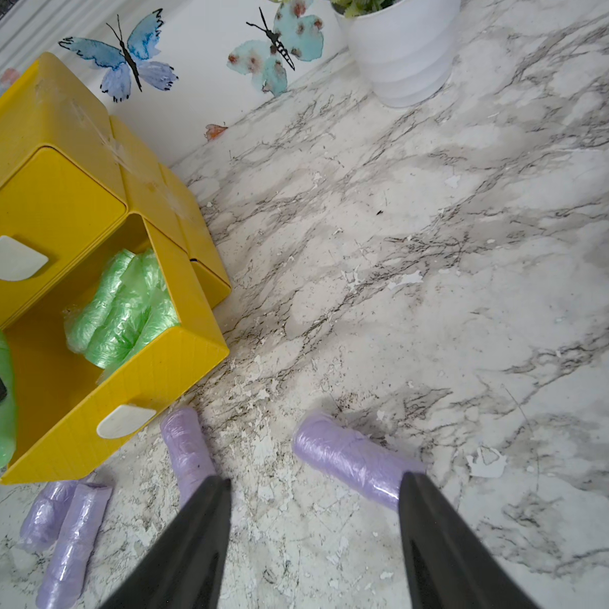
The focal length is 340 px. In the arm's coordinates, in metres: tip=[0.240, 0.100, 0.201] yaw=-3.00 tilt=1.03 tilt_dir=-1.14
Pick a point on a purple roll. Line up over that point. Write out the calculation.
Purple roll: at (335, 449)
Where the gripper would land: (422, 502)
Offset right in the picture ≈ -0.054 m
Offset up in the picture ≈ 0.033 m
Picture right, in the arm's axes = (cos(yaw), sin(yaw)) = (cos(-3.00), sin(-3.00)) = (-0.990, -0.141)
Picture up, in the arm's axes = (-sin(yaw), cos(yaw)) = (0.141, -0.990)
Move = offset right × picture right + offset up × picture up = -0.054 × (-0.990, -0.141) + 0.033 × (0.141, -0.990) = (0.058, -0.025) m
Goal = tip + move = (0.240, 0.100) + (0.058, -0.025) = (0.298, 0.075) m
Length of the move = √(0.058² + (-0.025)²) = 0.063 m
Lined up to begin with (within 0.02 m)? 0.063 ≥ 0.02, so no
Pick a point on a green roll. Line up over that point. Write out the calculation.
Green roll: at (81, 331)
Where the gripper would land: (422, 502)
Offset right in the picture ≈ -0.273 m
Offset up in the picture ≈ 0.129 m
Picture right, in the arm's axes = (cos(yaw), sin(yaw)) = (cos(-3.00), sin(-3.00)) = (-0.990, -0.141)
Picture up, in the arm's axes = (-sin(yaw), cos(yaw)) = (0.141, -0.990)
Move = offset right × picture right + offset up × picture up = -0.273 × (-0.990, -0.141) + 0.129 × (0.141, -0.990) = (0.288, -0.089) m
Goal = tip + move = (0.240, 0.100) + (0.288, -0.089) = (0.528, 0.011) m
Length of the move = √(0.288² + (-0.089)²) = 0.301 m
Lined up to begin with (within 0.02 m)? 0.301 ≥ 0.02, so no
